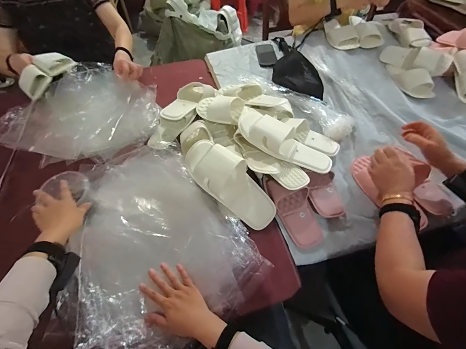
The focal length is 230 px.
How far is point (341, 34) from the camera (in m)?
1.021
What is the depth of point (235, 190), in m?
0.564
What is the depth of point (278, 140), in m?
0.617
